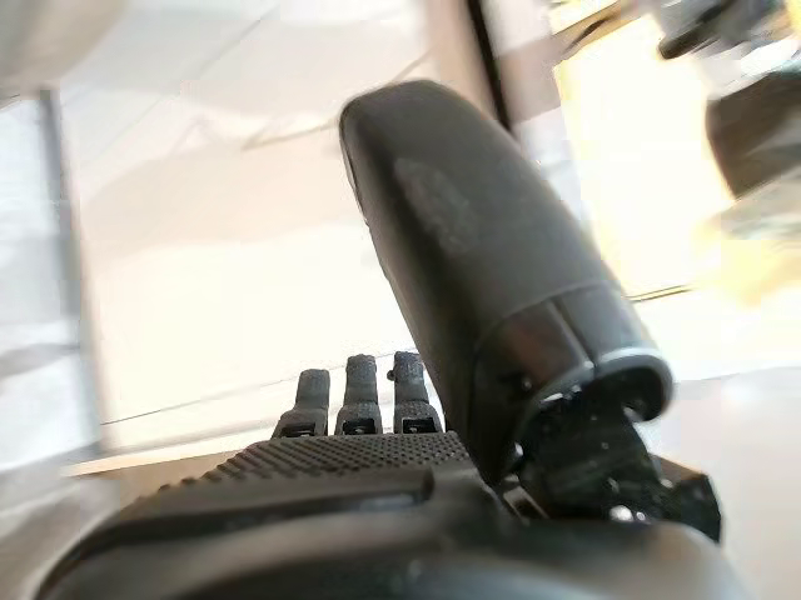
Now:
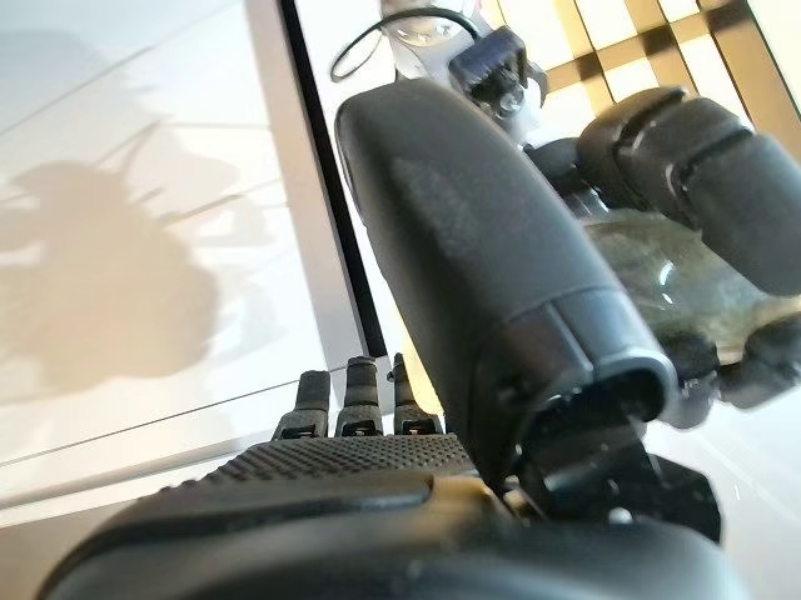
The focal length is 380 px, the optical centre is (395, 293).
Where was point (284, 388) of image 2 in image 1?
hidden
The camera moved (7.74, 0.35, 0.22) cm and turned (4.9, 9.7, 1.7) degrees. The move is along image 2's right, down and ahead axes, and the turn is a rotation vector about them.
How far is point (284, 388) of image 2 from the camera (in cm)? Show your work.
Match in image 1: hidden, so can't triangulate
Depth ≈ 38.6 cm
